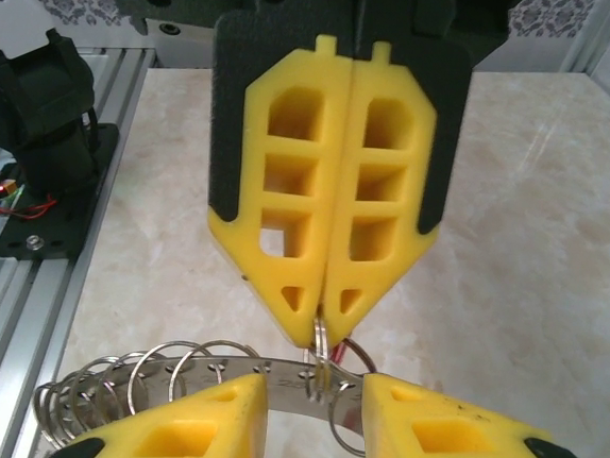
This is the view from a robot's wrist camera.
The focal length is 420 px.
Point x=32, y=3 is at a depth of 32 centimetres.
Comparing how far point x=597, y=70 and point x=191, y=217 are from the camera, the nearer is point x=191, y=217.
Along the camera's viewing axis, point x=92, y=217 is 41 centimetres out.
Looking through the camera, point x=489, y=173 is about 49 centimetres away.
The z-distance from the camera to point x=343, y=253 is 9 centimetres.
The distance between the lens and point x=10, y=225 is 39 centimetres.
